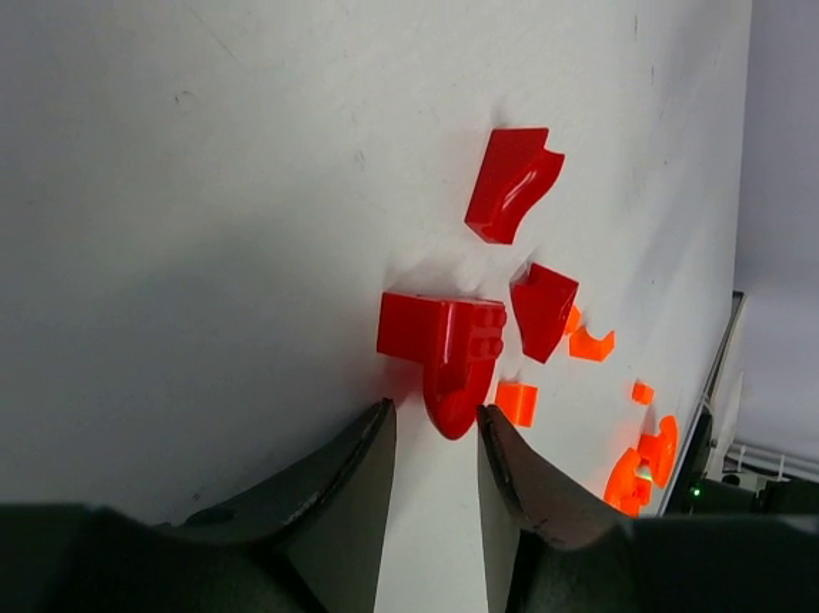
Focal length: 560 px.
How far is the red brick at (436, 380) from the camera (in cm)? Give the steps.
True span ≈ 3.4 cm
Edge pixels: (433, 424), (444, 299)
Span in pixels = √((444 − 433)² + (424 − 299)²) = 125 px
Depth = focal length × true span ÷ span in pixels = 560 × 3.4 ÷ 125 = 15.2 cm
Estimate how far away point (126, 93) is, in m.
0.086
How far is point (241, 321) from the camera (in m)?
0.110
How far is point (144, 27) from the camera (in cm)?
8.6
